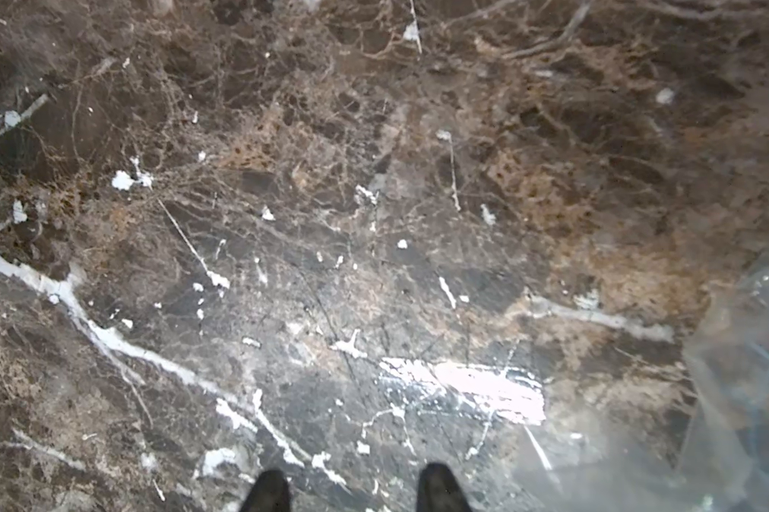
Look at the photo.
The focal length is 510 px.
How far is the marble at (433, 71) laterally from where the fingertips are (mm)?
Probably 24 mm to the right.

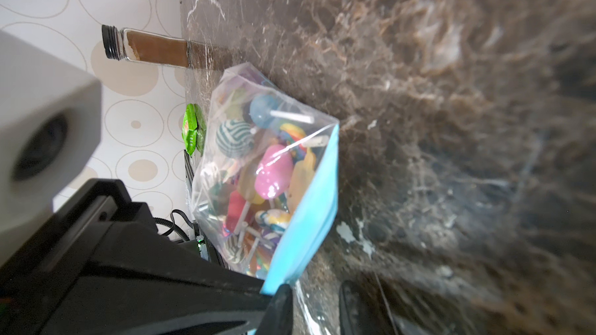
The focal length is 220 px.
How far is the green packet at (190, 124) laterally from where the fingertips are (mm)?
Probably 216 mm to the left.

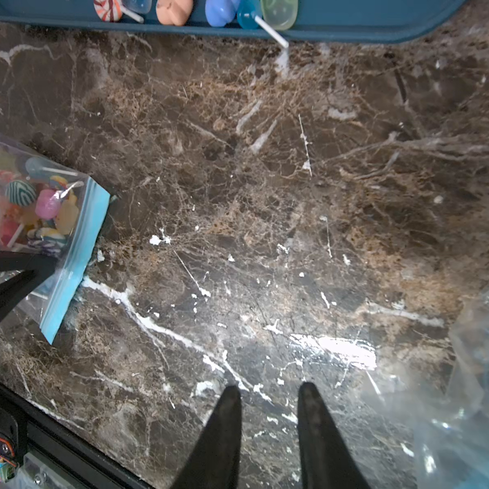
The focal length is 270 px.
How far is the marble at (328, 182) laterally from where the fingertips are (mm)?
Probably 34 mm to the right.

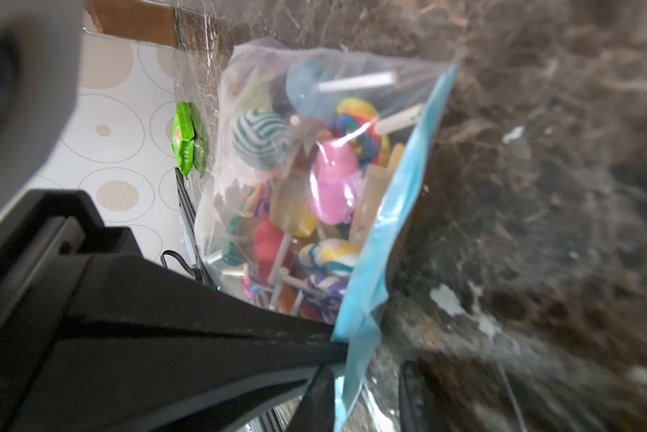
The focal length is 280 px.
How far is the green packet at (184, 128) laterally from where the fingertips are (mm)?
Probably 221 mm to the left.

